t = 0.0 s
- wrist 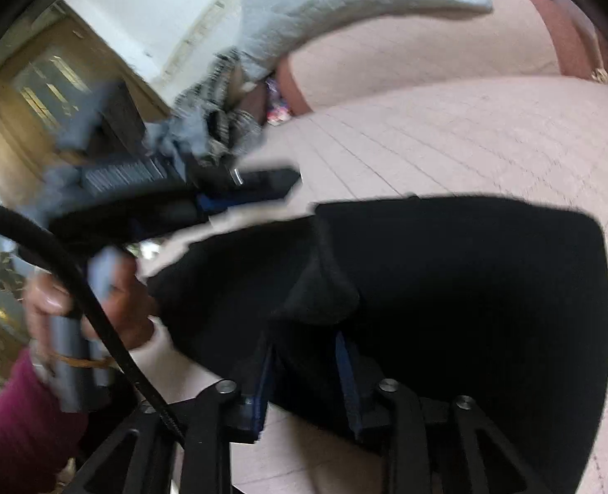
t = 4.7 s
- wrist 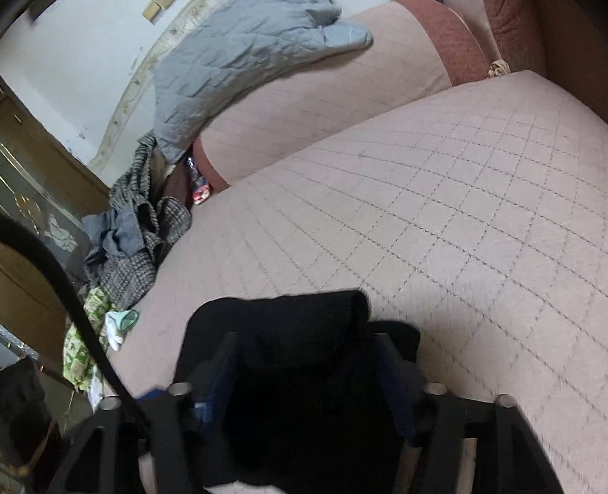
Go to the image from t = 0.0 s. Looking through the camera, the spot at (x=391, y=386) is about 71 mm away.
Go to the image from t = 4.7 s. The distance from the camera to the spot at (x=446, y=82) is 360 mm.
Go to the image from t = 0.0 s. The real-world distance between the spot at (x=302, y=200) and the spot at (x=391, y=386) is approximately 242 mm.
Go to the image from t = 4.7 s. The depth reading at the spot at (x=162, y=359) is 333 mm.
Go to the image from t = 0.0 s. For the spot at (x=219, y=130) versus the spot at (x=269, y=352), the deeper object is the spot at (x=219, y=130).
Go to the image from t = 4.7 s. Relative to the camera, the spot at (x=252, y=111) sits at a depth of 542 mm.
